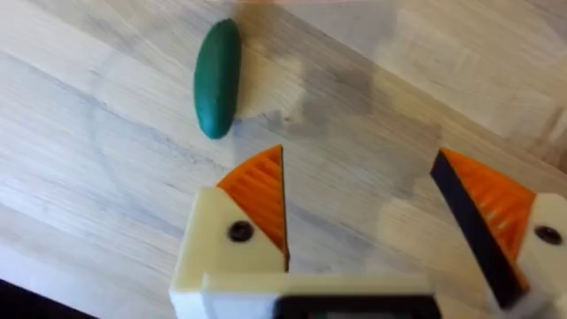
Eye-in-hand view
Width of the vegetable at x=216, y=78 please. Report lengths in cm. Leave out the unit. 3.7
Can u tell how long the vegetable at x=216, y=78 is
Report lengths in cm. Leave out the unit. 9.2
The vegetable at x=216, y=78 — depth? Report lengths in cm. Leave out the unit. 25.3
